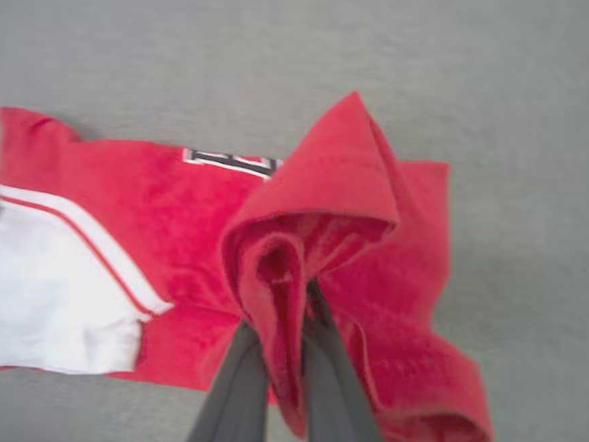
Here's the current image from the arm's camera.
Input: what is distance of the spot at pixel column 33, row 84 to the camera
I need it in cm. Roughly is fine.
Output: 27 centimetres
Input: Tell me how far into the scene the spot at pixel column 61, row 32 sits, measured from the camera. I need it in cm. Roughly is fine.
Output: 27 centimetres
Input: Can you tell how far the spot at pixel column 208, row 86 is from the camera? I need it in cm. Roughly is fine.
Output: 23 centimetres
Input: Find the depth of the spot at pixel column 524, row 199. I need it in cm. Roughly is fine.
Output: 18 centimetres
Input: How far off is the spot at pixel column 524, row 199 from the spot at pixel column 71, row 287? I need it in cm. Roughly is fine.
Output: 25 centimetres
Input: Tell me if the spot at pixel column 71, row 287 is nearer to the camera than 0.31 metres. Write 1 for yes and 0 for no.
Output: 1
